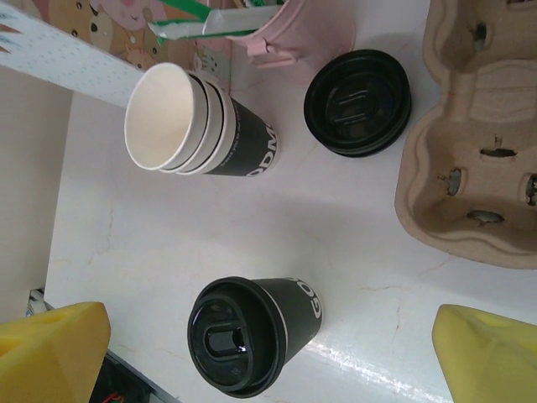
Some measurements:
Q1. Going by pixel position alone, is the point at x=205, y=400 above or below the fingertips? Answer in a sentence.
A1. The point at x=205, y=400 appears below the fingertips in the camera image.

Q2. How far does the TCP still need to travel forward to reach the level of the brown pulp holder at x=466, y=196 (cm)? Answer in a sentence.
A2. In the pointing direction, the distance still to close between the jaws and the brown pulp holder at x=466, y=196 is 15.3cm.

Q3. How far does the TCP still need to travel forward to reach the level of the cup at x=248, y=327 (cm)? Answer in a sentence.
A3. In the pointing direction, the distance still to close between the jaws and the cup at x=248, y=327 is 9.4cm.

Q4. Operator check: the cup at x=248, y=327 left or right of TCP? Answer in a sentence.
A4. To grasp the cup at x=248, y=327, the jaws have to slide left.

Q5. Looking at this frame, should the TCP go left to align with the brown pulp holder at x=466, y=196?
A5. no

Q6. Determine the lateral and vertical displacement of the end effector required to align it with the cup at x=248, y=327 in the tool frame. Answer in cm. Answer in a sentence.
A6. Aligning the claw with the cup at x=248, y=327 in the tool frame takes 1.5cm to the left and 10.6cm down.

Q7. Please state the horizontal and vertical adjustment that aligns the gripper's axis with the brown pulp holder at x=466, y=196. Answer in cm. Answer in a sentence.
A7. The in-plane displacement from the gripper axis to the brown pulp holder at x=466, y=196 amounts to 14.7cm to the right and 3.5cm down.

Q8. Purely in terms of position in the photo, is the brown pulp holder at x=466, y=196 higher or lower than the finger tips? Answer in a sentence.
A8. The brown pulp holder at x=466, y=196 is higher in the photo.

